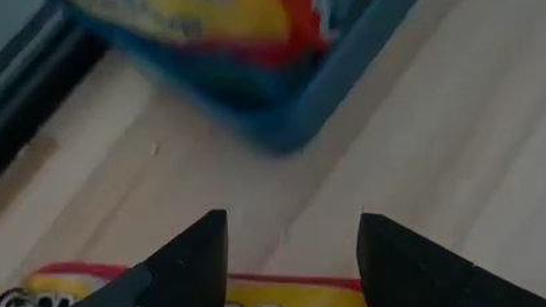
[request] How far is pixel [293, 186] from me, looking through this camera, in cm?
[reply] Looks like 17.7 centimeters.
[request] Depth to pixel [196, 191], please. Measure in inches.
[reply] I'd say 7.1 inches.
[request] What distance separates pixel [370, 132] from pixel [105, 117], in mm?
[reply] Estimated: 119 millimeters.
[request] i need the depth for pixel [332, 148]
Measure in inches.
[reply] Depth: 7.1 inches.
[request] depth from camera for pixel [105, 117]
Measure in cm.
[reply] Roughly 19.9 centimeters from the viewpoint.
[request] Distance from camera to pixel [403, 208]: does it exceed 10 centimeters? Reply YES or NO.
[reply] YES
